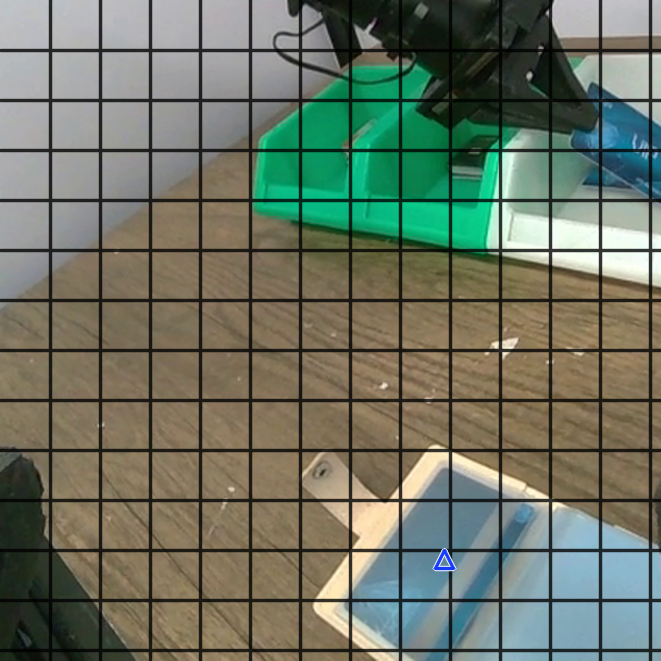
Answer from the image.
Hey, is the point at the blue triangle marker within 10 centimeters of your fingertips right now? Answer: no
